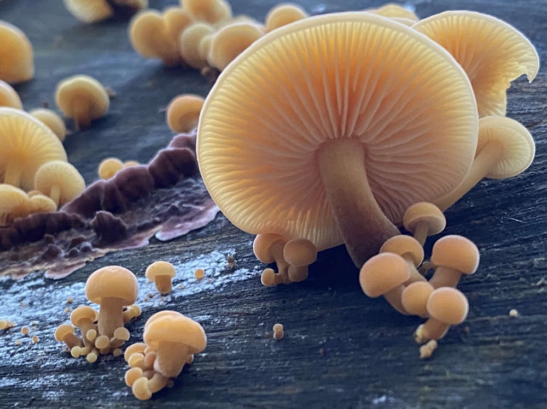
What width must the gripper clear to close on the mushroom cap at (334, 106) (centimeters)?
Roughly 3.9 cm
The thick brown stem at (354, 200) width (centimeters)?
Roughly 0.6 cm
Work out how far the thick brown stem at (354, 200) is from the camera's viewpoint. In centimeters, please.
Roughly 10.9 cm
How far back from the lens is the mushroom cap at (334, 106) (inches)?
Roughly 4.1 in
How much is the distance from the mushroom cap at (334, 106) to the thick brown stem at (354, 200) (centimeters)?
Roughly 1.4 cm
